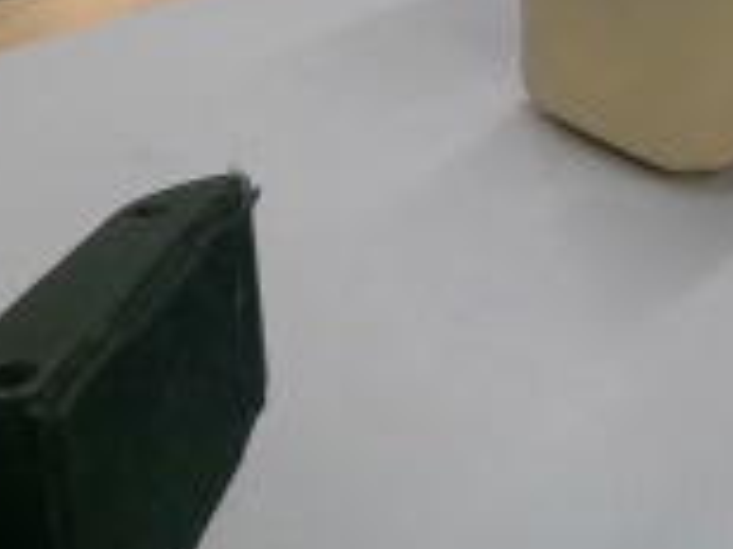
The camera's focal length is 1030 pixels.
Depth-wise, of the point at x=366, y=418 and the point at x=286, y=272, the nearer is the point at x=366, y=418.
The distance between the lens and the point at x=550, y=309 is 256 mm.
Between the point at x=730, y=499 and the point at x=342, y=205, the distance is 140 mm.
